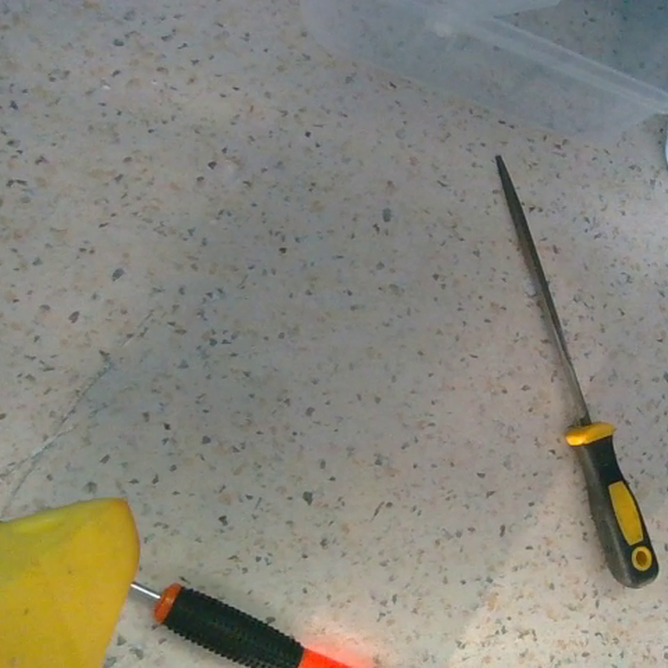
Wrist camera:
1. Cutting a strip off one side of this photo to lose the black-and-red screwdriver at [228, 633] but keep the yellow-handled file at [615, 508], which side should I cut, left or right?
Left
2. If someone meant to list the black-and-red screwdriver at [228, 633] and the yellow-handled file at [615, 508] from left to right but mistakenly went right to left, which would they name first, the black-and-red screwdriver at [228, 633] or the yellow-handled file at [615, 508]?
The yellow-handled file
